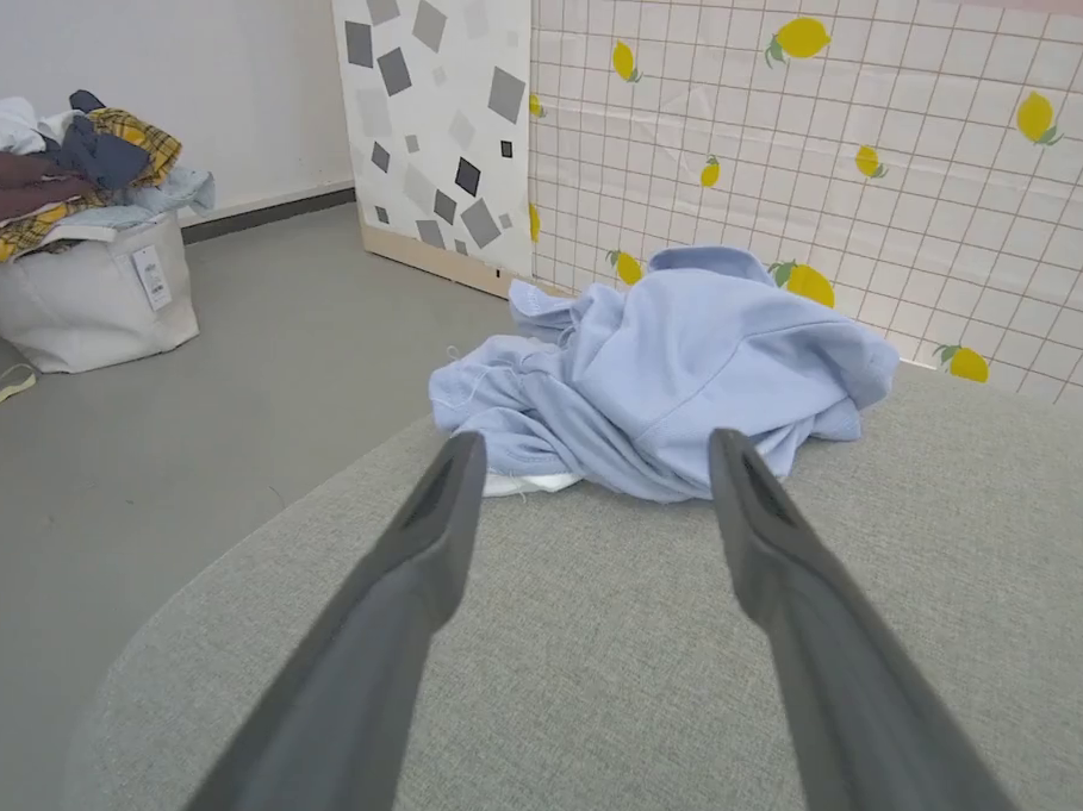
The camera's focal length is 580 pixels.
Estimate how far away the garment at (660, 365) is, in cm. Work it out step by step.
Physical size ~ 12.5 cm
Opposite edges: (643, 279), (688, 496)
Apparent size = sqrt((688 - 643)**2 + (496 - 279)**2) = 222 px
Distance = focal length * physical size / apparent size = 580 * 12.5 / 222 = 32.7 cm
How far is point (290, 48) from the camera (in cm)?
160.3
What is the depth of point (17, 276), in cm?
94.1
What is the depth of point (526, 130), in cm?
112.2
